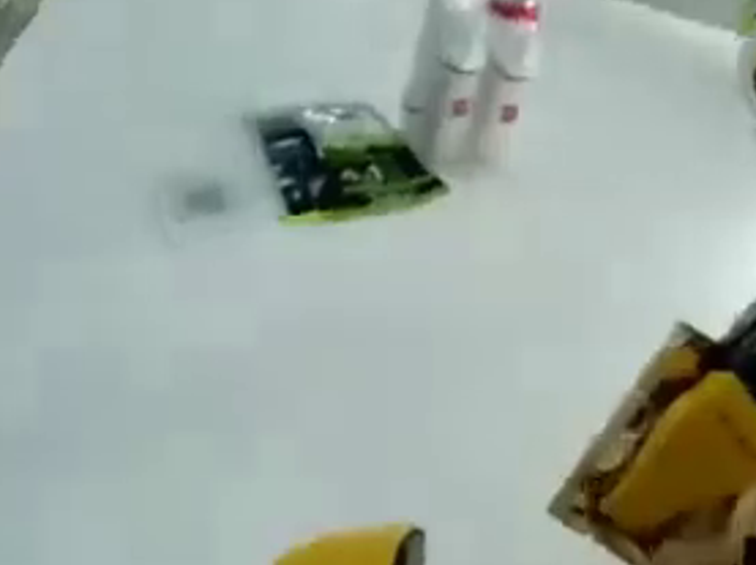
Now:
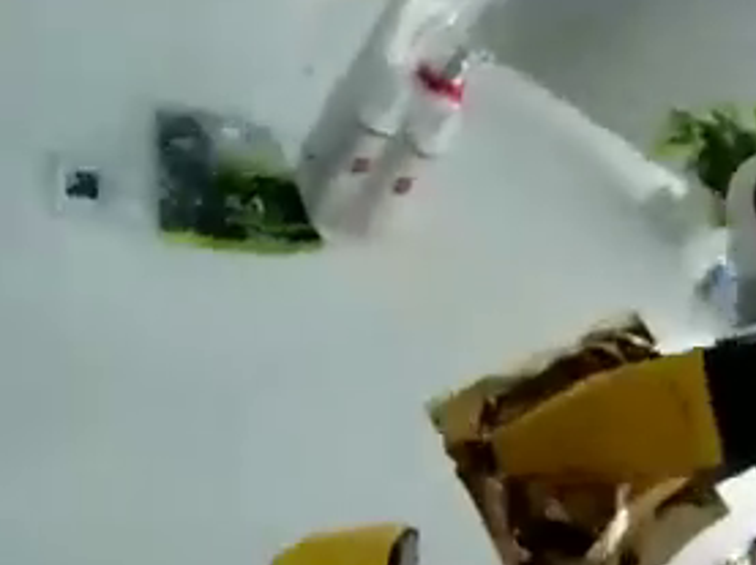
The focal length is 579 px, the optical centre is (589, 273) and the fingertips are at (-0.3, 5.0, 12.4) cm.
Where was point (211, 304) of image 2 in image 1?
[350, 272]
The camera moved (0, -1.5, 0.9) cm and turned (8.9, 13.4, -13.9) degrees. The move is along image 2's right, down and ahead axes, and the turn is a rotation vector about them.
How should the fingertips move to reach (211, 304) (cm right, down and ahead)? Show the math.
In image 1: (350, 272)
Lens distortion: too large to triangulate
Estimated depth ~ 26.8 cm
Right of the camera ~ -20.7 cm
Down from the camera ~ 1.7 cm
From the fingertips = (right, down, depth) - fingertips = (-20.7, 1.7, 26.8) - (-0.3, 5.0, 12.4) = (-20.4, -3.3, 14.4) cm
If I closed now, would that point be between the fingertips? no
